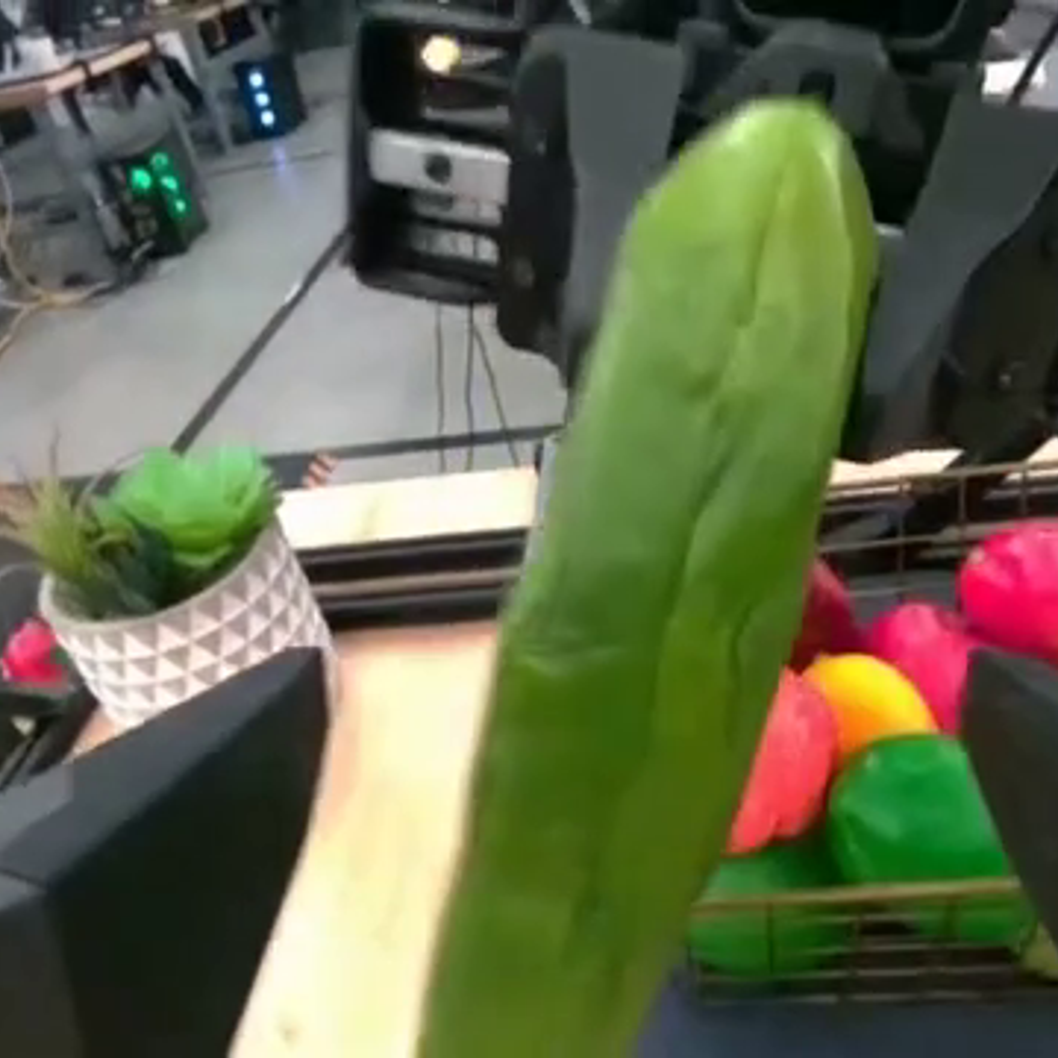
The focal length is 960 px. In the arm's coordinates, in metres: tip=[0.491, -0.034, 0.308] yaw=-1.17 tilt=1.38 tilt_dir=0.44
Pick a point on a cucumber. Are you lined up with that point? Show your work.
Cucumber: at (650, 612)
Where the gripper would land, going straight down: (639, 704)
Offset right in the picture ≈ 0.003 m
Offset up in the picture ≈ 0.000 m
Picture right, in the arm's axes = (cos(yaw), sin(yaw)) = (cos(-1.17), sin(-1.17)) = (0.390, -0.921)
Picture up, in the arm's axes = (-sin(yaw), cos(yaw)) = (0.921, 0.390)
Move = offset right × picture right + offset up × picture up = 0.003 × (0.390, -0.921) + 0.000 × (0.921, 0.390) = (0.001, -0.003) m
Target = tip + move = (0.491, -0.034) + (0.001, -0.003) = (0.492, -0.037) m
Length of the move = √(0.001² + (-0.003)²) = 0.003 m
Lined up (within 0.02 m)? 0.003 < 0.02, so yes
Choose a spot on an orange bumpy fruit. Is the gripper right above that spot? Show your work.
Orange bumpy fruit: at (874, 695)
Where the gripper would land, going straight down: (639, 704)
Offset right in the picture ≈ 0.084 m
Offset up in the picture ≈ 0.200 m
Picture right, in the arm's axes = (cos(yaw), sin(yaw)) = (cos(-1.17), sin(-1.17)) = (0.390, -0.921)
Picture up, in the arm's axes = (-sin(yaw), cos(yaw)) = (0.921, 0.390)
Move = offset right × picture right + offset up × picture up = 0.084 × (0.390, -0.921) + 0.200 × (0.921, 0.390) = (0.217, 0.001) m
Target = tip + move = (0.491, -0.034) + (0.217, 0.001) = (0.708, -0.033) m
Length of the move = √(0.217² + 0.001²) = 0.217 m
Lined up (within 0.02 m)? 0.217 ≥ 0.02, so no
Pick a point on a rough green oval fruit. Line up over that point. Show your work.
Rough green oval fruit: at (756, 941)
Where the gripper would land, going straight down: (639, 704)
Offset right in the picture ≈ 0.024 m
Offset up in the picture ≈ 0.128 m, ignoring height (the point only appears below the landing spot because of the viewpoint)
Picture right, in the arm's axes = (cos(yaw), sin(yaw)) = (cos(-1.17), sin(-1.17)) = (0.390, -0.921)
Picture up, in the arm's axes = (-sin(yaw), cos(yaw)) = (0.921, 0.390)
Move = offset right × picture right + offset up × picture up = 0.024 × (0.390, -0.921) + 0.128 × (0.921, 0.390) = (0.127, 0.028) m
Target = tip + move = (0.491, -0.034) + (0.127, 0.028) = (0.618, -0.006) m
Length of the move = √(0.127² + 0.028²) = 0.130 m
Lined up to begin with (within 0.02 m)? 0.130 ≥ 0.02, so no
